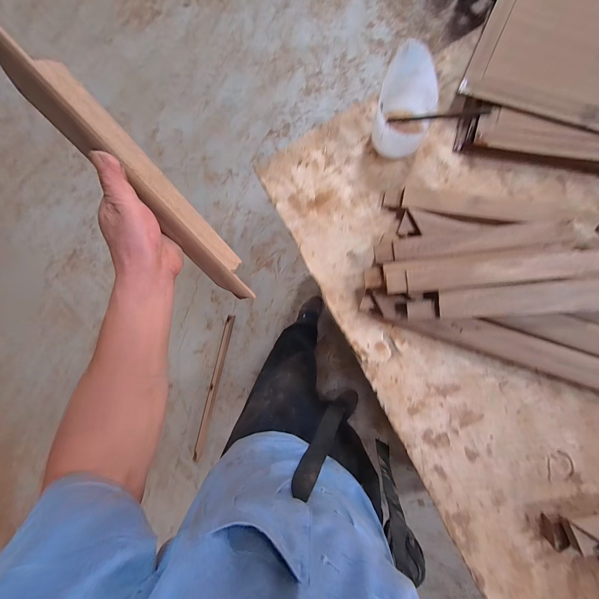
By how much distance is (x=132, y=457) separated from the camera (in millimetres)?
265

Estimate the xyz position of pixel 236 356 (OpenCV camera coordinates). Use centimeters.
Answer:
(-31.2, 28.5, 128.5)

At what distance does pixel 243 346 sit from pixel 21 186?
1624 mm

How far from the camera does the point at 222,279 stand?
33.6cm

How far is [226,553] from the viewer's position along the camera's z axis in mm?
199

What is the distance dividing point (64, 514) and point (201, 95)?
169.4 cm

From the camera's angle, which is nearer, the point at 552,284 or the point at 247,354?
the point at 552,284

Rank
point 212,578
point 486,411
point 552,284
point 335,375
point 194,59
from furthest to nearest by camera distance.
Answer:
point 194,59 → point 335,375 → point 486,411 → point 552,284 → point 212,578

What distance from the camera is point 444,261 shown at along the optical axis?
41.4cm

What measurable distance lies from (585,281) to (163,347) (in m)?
0.590

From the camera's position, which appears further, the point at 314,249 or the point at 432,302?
the point at 314,249

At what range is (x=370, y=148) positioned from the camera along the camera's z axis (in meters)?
0.491

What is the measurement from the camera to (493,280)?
39.5 centimetres

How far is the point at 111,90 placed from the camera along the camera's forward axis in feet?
4.658

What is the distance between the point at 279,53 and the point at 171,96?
600 mm

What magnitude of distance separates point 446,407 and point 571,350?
218 mm

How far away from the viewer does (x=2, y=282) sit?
4.818 ft

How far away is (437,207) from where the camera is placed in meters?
0.461

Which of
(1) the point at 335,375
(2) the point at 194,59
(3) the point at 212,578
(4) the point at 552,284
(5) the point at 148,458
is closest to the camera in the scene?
(3) the point at 212,578

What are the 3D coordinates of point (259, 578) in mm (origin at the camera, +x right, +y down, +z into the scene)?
(-30, 206, 190)

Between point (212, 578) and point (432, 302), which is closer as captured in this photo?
point (212, 578)

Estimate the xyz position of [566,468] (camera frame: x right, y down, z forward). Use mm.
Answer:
(457, 289, 440)

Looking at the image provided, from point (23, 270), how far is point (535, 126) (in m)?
2.158
